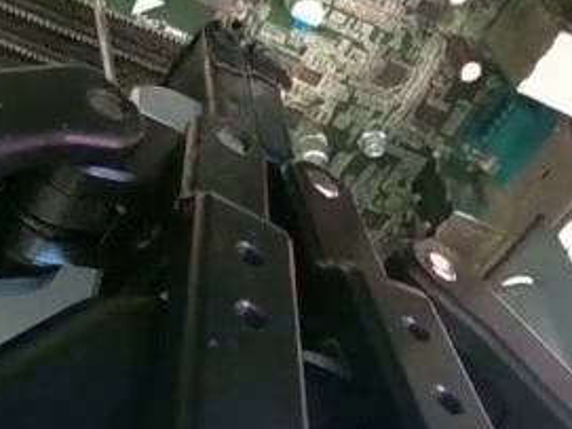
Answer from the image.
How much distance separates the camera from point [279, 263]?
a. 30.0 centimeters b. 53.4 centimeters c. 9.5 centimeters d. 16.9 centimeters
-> c. 9.5 centimeters
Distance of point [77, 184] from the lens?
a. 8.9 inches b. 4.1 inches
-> b. 4.1 inches
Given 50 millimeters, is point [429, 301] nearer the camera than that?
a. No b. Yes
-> a. No
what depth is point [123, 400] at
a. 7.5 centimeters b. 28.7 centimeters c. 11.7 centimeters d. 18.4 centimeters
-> a. 7.5 centimeters
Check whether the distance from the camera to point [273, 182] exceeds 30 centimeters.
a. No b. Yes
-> a. No
